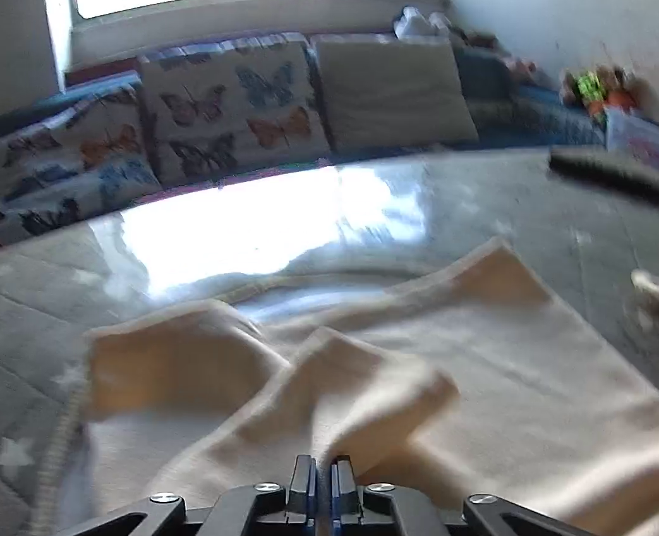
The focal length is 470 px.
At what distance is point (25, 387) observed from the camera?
233 millimetres

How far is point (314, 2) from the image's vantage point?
2309mm

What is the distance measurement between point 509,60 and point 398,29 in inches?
21.67

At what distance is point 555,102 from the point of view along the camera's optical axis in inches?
69.87

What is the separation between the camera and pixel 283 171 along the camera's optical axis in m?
1.604

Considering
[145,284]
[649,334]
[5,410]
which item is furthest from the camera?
[145,284]

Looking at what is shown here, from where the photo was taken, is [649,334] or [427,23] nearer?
[649,334]

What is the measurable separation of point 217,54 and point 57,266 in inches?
55.06

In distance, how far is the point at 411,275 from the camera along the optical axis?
32.1cm

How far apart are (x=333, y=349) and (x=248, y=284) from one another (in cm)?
12.7

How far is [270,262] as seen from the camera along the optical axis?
0.342 metres

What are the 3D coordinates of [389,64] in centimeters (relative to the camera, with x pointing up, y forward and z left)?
(82.2, 174.8, -23.5)

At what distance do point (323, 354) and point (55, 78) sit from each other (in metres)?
1.865

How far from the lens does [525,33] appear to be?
6.697ft

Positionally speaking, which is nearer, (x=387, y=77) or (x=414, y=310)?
(x=414, y=310)

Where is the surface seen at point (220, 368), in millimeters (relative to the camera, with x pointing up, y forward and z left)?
(-50, 231, 56)

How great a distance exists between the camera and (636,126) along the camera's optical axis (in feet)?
4.375

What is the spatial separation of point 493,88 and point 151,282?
6.722ft

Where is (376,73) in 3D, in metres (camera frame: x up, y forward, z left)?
(0.774, 1.745, -0.182)

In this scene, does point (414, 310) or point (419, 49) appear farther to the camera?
point (419, 49)

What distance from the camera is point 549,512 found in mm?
152

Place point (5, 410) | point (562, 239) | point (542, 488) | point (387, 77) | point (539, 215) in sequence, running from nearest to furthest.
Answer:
point (542, 488) → point (5, 410) → point (562, 239) → point (539, 215) → point (387, 77)

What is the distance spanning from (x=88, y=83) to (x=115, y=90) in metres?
0.386
